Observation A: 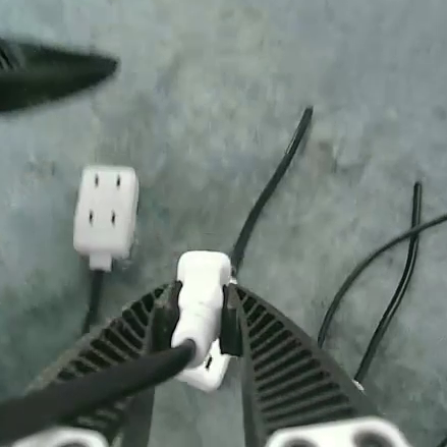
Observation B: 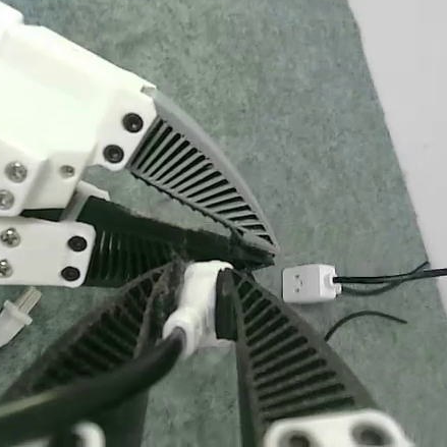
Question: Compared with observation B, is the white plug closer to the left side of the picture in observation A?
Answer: yes

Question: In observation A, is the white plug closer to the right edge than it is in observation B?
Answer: no

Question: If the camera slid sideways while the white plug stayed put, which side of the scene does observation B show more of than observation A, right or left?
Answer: left

